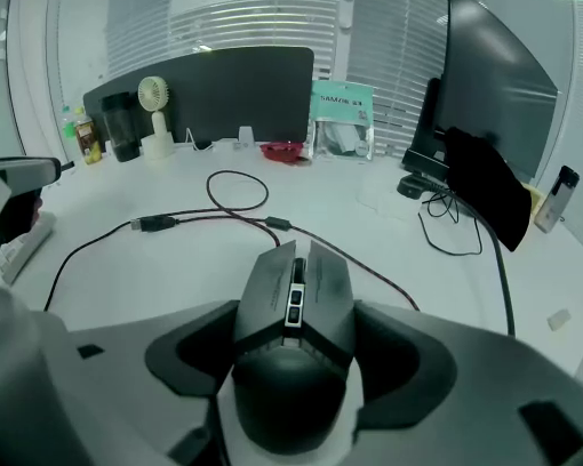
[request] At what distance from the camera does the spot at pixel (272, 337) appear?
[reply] roughly 90mm
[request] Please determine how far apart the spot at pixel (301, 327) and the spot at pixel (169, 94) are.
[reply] roughly 576mm
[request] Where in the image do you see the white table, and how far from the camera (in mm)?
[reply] (176, 265), 148mm
